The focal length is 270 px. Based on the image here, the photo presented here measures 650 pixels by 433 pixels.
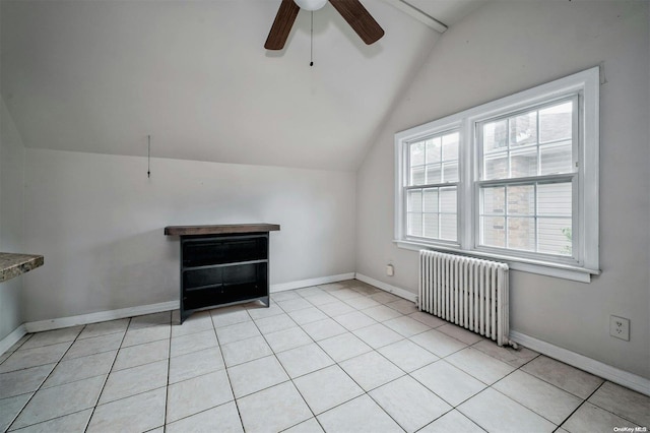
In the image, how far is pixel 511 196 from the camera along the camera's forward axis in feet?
7.89

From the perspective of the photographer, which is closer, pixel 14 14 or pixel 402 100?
pixel 14 14

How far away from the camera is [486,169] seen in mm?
2598

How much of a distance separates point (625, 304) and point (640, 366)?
0.38 meters

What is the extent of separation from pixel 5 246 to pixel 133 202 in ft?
3.26

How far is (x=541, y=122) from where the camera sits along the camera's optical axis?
221 cm

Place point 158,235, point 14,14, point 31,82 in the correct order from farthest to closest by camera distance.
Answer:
1. point 158,235
2. point 31,82
3. point 14,14

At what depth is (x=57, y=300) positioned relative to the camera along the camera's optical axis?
8.67ft

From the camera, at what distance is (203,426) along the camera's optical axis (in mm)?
1462

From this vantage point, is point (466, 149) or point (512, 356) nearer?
point (512, 356)

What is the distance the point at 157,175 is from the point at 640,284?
4.27 m

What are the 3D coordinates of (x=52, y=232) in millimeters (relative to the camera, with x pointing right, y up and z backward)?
(-2687, -155, -2617)

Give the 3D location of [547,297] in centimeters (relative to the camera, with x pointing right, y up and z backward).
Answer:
(179, -65, -213)

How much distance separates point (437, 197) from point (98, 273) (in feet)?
12.5

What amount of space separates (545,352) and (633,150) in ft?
5.20

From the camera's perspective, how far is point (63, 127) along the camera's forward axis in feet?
8.27

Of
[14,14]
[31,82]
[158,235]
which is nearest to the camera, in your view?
[14,14]

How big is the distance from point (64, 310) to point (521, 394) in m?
4.00

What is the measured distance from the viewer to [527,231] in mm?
2301

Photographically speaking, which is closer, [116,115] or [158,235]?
[116,115]

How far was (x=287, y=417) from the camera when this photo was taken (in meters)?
1.52

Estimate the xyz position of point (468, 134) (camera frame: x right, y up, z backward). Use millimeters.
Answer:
(1445, 822, -2670)

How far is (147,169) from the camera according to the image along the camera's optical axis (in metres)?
3.00
